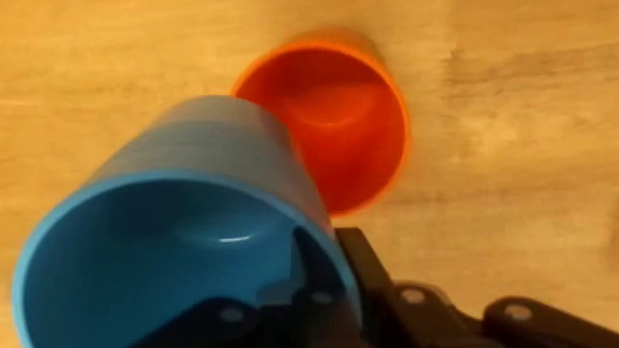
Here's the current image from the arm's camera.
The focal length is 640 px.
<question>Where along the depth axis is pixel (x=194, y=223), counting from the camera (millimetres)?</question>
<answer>Looks like 216mm.</answer>
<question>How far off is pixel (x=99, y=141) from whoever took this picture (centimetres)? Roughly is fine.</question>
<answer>37cm, roughly.</answer>
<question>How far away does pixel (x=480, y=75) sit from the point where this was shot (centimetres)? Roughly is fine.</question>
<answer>Maybe 33cm.</answer>
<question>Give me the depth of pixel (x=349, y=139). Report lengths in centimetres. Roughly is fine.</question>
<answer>About 32cm.</answer>
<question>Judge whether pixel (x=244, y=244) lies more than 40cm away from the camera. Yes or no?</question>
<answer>No</answer>
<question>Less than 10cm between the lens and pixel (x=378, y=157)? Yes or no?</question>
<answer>No</answer>
